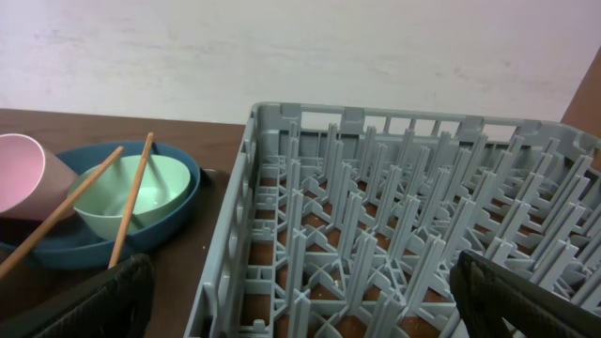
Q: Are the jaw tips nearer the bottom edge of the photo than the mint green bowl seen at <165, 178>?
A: Yes
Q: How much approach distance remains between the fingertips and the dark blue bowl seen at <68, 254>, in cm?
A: 12.5 cm
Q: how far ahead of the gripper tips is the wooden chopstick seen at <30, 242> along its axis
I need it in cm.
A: 11.8 cm
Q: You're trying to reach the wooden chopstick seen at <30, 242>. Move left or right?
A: Left
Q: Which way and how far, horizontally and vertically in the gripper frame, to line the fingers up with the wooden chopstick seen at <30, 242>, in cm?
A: Left by 21.1 cm / down by 8.1 cm
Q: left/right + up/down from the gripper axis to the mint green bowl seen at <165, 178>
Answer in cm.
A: Left by 16.5 cm / down by 9.7 cm
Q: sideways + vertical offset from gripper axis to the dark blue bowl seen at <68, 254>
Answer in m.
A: Left by 0.192 m / down by 0.099 m
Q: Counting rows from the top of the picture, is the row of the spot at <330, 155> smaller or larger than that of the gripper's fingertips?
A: Smaller
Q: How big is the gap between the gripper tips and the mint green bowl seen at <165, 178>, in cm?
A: 32.5 cm
